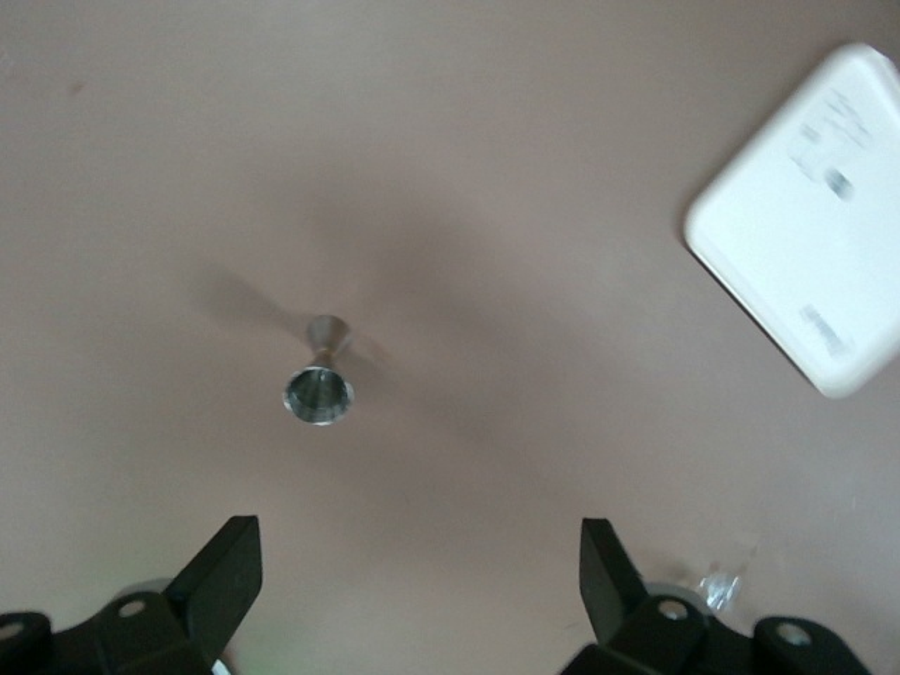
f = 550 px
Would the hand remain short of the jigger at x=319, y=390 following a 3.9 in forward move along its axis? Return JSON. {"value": true}
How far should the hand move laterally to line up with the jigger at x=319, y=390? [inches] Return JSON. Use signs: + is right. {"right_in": -3.5}
